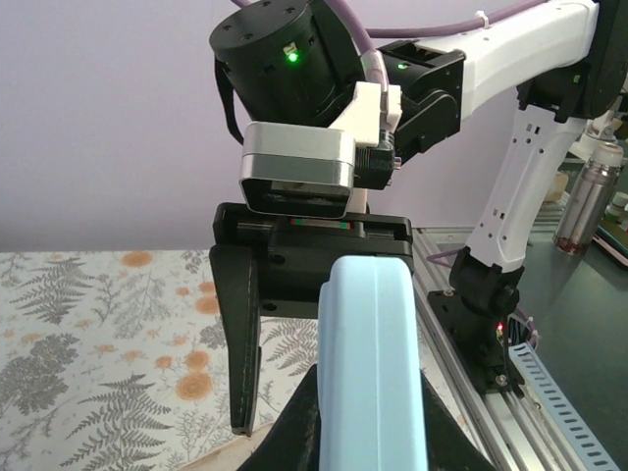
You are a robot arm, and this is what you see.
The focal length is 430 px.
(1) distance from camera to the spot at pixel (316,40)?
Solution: Looking through the camera, the spot at pixel (316,40) is about 22.8 cm away.
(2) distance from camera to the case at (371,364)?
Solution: Looking through the camera, the case at (371,364) is about 7.1 cm away.
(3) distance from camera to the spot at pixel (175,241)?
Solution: Looking through the camera, the spot at pixel (175,241) is about 81.4 cm away.
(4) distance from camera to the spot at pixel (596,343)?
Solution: Looking through the camera, the spot at pixel (596,343) is about 61.4 cm away.
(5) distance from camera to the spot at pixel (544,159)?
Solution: Looking through the camera, the spot at pixel (544,159) is about 43.7 cm away.
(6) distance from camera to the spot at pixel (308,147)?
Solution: Looking through the camera, the spot at pixel (308,147) is about 15.6 cm away.
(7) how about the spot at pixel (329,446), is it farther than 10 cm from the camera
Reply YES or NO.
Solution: NO
